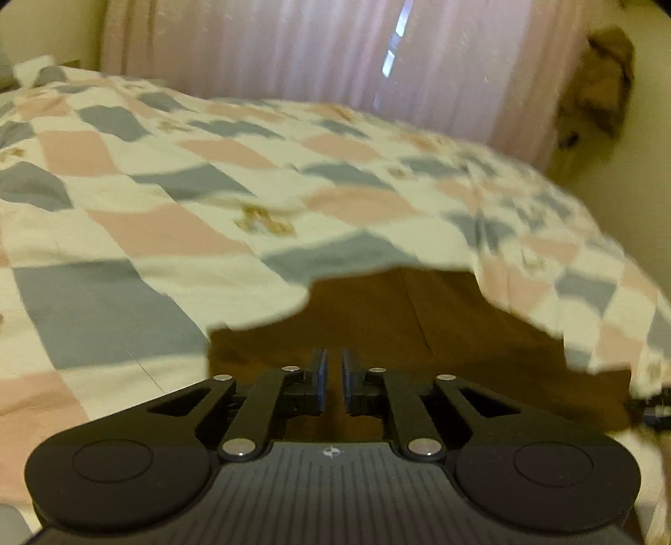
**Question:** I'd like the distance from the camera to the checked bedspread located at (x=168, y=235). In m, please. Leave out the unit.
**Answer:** 0.297

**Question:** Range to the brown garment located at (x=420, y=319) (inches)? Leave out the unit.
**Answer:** 11.1

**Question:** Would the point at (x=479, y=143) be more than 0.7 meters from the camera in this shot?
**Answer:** Yes

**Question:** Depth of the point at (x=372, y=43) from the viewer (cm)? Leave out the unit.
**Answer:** 113.7

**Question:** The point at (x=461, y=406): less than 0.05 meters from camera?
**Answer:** No

